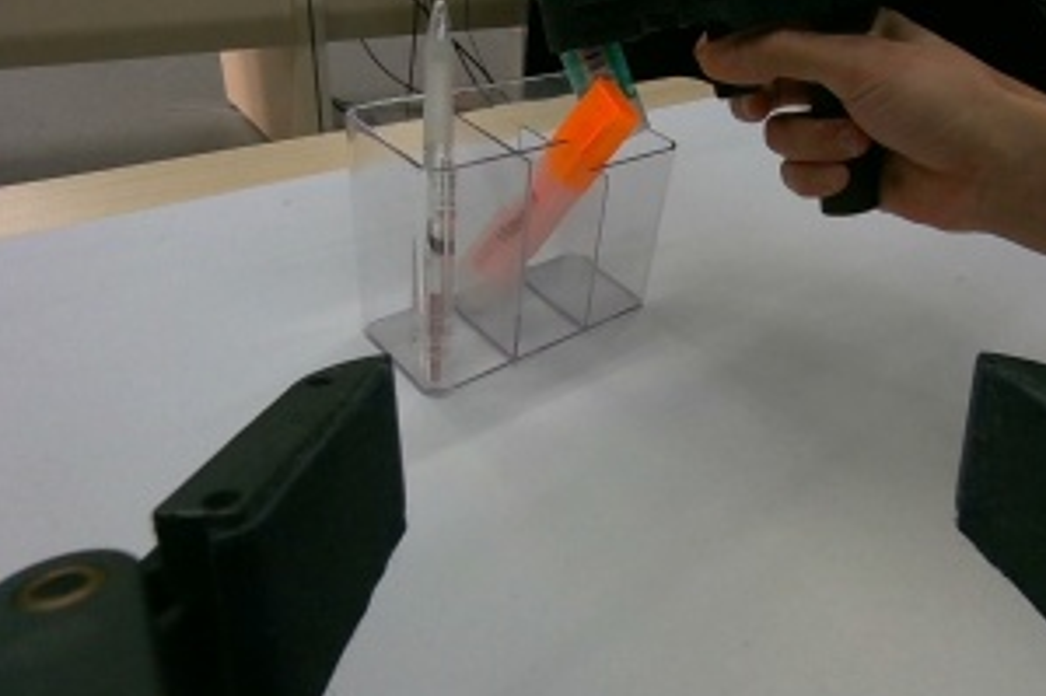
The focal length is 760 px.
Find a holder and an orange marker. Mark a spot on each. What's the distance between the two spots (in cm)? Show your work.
Holder: at (536, 288), depth ≈ 31.6 cm
Orange marker: at (599, 124), depth ≈ 29.5 cm
Gap in the image plane ≈ 6.8 cm
Depth gap = 31.6 - 29.5 = 2.1 cm
Straight-line distance = sqrt(gap in the image plane^2 + depth gap^2) = sqrt(6.8^2 + 2.1^2) = 7.1 cm
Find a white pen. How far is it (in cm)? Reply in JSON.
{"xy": [435, 253], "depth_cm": 26.9}
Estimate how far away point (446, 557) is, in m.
0.254
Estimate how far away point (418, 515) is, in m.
0.265
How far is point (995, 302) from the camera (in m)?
0.441
